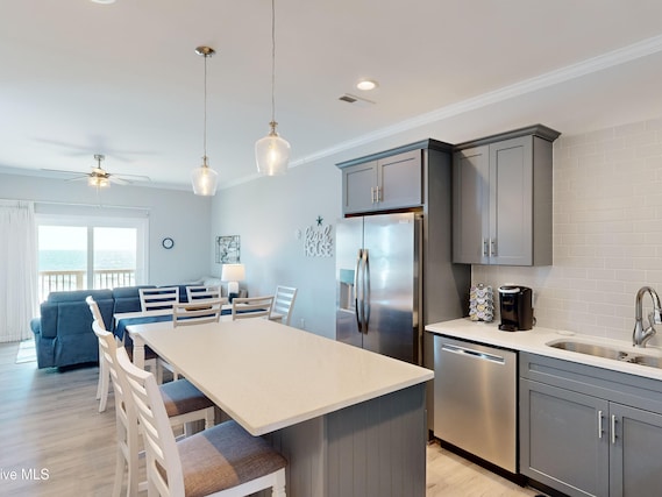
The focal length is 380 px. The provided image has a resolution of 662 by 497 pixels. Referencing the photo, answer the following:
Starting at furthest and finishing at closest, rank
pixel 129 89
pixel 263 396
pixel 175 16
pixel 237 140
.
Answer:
pixel 237 140
pixel 129 89
pixel 175 16
pixel 263 396

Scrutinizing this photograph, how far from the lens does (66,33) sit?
2155 mm

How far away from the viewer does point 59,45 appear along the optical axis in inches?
90.4

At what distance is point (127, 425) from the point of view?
1749mm

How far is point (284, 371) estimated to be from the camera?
1.66 m

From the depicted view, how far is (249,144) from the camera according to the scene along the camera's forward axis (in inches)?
180

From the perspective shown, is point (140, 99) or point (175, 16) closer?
point (175, 16)

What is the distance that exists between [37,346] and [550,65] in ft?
18.2

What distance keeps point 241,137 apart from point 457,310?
2.90 meters

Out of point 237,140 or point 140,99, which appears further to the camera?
point 237,140

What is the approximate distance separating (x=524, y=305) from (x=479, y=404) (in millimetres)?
764

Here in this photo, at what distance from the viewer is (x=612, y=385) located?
207 centimetres

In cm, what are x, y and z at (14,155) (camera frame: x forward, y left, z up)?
(501, 427, 125)

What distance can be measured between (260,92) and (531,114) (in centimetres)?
205

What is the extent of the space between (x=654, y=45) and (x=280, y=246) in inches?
175

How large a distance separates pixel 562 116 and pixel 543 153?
0.95 ft

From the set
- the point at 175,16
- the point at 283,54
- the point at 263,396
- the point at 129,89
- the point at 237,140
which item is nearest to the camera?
the point at 263,396

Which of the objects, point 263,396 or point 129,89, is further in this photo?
point 129,89

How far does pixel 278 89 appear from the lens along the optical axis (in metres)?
2.94

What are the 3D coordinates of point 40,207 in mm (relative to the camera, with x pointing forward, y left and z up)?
(6151, 4808, 671)

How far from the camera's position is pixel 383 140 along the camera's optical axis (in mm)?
4001

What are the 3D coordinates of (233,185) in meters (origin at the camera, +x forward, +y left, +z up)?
(7.08, 1.83, 1.17)

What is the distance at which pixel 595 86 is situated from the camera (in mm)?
2534
